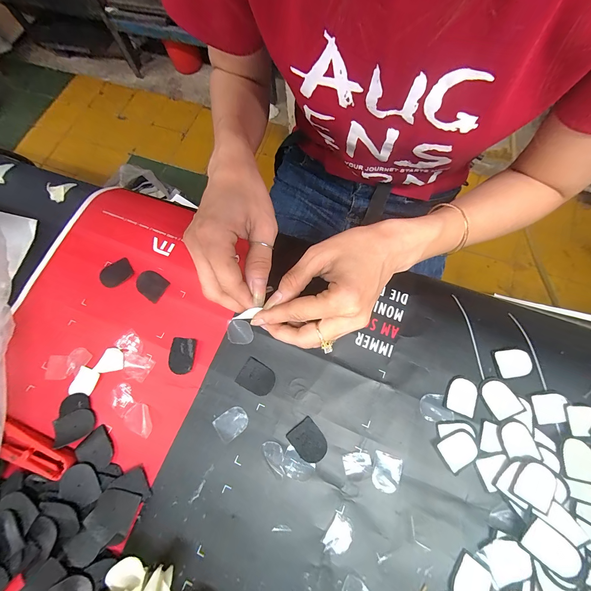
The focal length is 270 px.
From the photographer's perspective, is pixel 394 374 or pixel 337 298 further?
pixel 394 374

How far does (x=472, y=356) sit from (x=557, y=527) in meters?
0.13

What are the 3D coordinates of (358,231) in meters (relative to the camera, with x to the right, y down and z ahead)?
(0.050, -0.052, 0.213)

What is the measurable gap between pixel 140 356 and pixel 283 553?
0.700 ft

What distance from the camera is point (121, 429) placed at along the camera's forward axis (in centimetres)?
24.4

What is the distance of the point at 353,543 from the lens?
0.707 ft

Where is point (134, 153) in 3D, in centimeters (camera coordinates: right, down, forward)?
(-78.0, -68.6, 128.1)

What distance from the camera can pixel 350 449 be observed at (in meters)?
0.24

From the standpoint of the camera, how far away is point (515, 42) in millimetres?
164

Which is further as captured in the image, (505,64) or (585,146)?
(585,146)

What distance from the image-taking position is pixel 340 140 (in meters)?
0.29

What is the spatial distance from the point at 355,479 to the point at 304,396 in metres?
0.08

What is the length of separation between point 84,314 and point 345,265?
0.28 meters

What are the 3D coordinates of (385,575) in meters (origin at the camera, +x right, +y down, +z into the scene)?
(0.071, 0.220, 0.208)

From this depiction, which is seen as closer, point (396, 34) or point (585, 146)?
point (396, 34)

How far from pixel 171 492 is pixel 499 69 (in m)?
0.41

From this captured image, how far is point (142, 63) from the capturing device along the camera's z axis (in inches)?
55.47

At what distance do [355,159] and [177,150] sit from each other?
1269mm

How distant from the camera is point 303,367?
257mm

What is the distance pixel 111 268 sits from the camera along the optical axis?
288mm

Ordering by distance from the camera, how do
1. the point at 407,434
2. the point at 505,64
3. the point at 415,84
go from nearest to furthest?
the point at 505,64 → the point at 415,84 → the point at 407,434

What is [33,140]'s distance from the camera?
1318 mm

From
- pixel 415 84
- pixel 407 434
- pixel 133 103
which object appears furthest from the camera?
pixel 133 103
